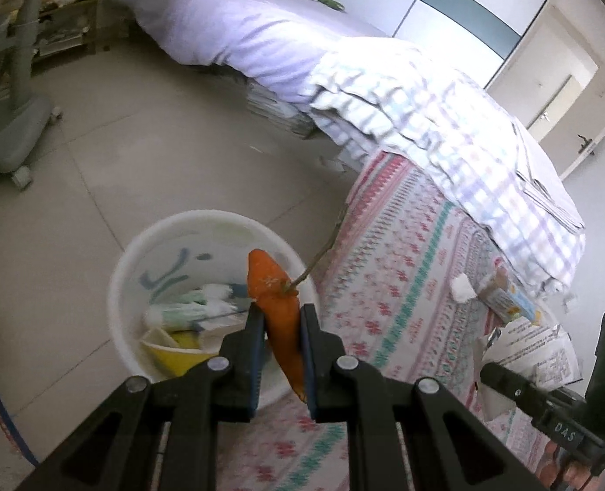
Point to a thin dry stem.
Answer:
[320,255]

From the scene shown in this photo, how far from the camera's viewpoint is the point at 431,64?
41.0cm

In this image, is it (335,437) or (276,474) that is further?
(335,437)

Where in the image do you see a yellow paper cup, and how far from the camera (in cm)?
(181, 355), 24.0 cm

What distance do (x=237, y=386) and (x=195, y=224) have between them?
20.4 centimetres

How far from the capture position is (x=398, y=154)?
432mm

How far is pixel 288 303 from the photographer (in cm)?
11.2

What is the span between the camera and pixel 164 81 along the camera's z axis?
80.4 centimetres

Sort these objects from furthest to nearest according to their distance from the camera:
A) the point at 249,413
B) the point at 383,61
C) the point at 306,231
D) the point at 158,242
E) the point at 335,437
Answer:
the point at 306,231, the point at 383,61, the point at 158,242, the point at 335,437, the point at 249,413

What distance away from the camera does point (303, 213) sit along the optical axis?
2.370ft

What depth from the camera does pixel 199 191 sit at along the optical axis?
2.044 ft

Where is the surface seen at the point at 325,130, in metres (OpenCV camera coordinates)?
(0.053, -0.252, 0.553)

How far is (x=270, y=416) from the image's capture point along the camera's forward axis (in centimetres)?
19.1

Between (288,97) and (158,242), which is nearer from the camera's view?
(158,242)

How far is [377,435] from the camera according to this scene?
0.047 m

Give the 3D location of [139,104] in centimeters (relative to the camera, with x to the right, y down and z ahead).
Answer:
(-54.0, -48.0, 69.4)

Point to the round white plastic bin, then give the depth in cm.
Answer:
(127,276), 18.9 cm

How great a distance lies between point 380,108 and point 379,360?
393 millimetres

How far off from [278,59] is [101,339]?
2.339 feet

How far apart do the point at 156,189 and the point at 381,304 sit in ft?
1.861
